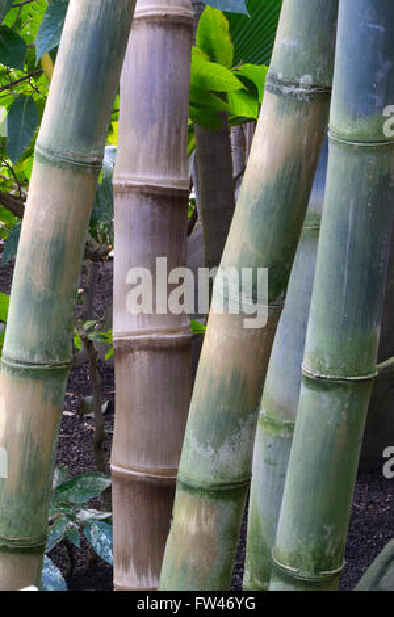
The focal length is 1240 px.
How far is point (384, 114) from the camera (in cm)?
160.0
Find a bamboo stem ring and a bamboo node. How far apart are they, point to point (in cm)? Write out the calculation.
Bamboo stem ring: pixel (302, 575), depth ≈ 172.4 cm
Bamboo node: pixel (153, 338), depth ≈ 184.4 cm
Difference across the image ≈ 39.0 cm
Depth difference = 184.4 − 172.4 = 12.0 cm
Total distance = √(difference across the image² + depth difference²) = √(39.0² + 12.0²) = 40.8 cm
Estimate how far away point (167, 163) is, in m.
1.826
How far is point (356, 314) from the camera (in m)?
1.640
